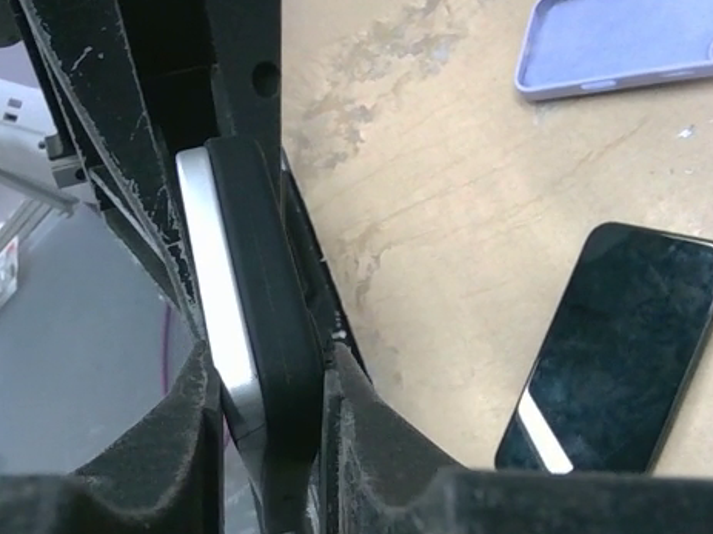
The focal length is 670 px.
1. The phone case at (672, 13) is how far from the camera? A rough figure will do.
15 in
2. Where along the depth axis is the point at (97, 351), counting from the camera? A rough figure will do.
25 in
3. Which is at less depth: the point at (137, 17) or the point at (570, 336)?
The point at (137, 17)
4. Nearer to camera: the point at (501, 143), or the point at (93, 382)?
The point at (501, 143)
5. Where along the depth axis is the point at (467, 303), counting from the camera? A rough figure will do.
16 in
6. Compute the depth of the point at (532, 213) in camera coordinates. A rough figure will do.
16 in
